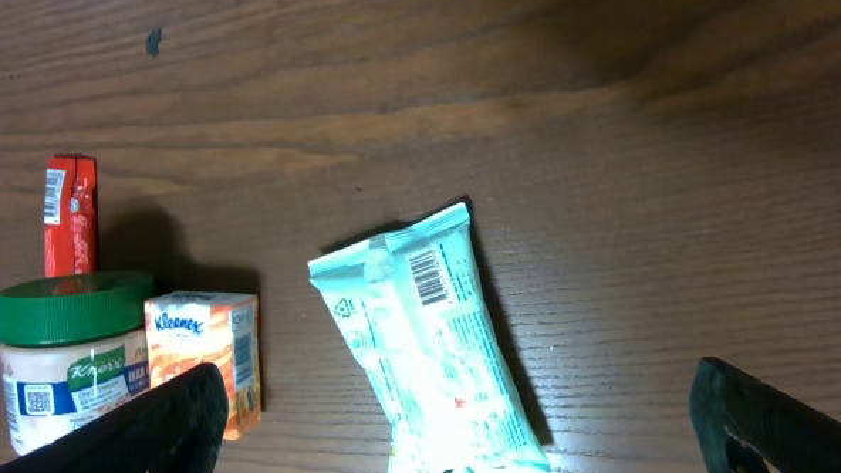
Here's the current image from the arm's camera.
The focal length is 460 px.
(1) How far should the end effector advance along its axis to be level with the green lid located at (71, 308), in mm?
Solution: ~113 millimetres.
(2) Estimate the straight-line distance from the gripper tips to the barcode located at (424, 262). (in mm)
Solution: ~121 millimetres.
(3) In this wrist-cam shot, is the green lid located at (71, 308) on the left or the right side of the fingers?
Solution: Left.
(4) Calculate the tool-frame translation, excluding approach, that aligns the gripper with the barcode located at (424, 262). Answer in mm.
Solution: Left: 13 millimetres, down: 29 millimetres.
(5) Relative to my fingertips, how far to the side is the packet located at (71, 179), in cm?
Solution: Left: 22.5 centimetres.
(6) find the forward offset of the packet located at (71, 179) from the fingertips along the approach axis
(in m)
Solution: ~0.185 metres.
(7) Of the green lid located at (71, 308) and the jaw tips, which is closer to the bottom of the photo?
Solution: The jaw tips.
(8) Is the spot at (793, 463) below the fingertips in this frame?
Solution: Yes.
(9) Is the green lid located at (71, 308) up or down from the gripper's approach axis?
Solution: Down.
